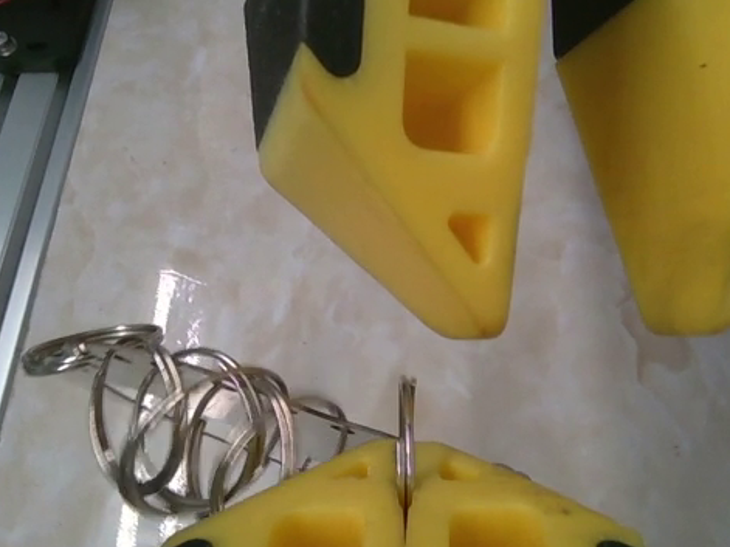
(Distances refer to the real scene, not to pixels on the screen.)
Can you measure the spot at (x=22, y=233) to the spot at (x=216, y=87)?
I get 12.1 cm.
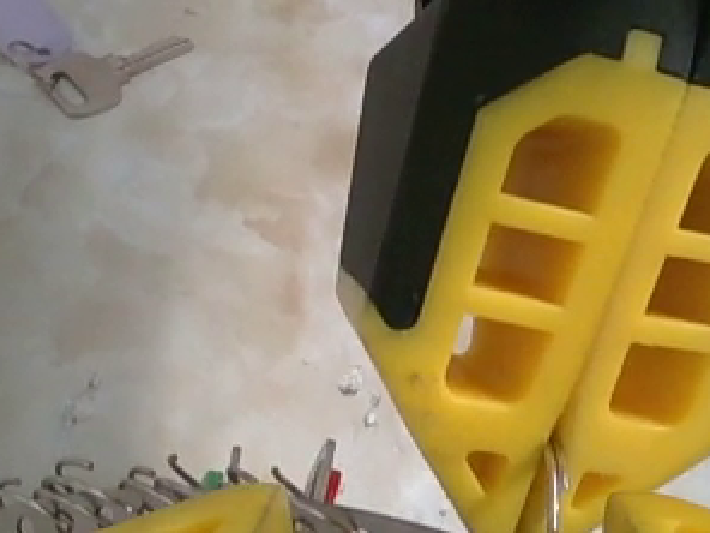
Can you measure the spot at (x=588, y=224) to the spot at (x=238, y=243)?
I get 20.4 cm.
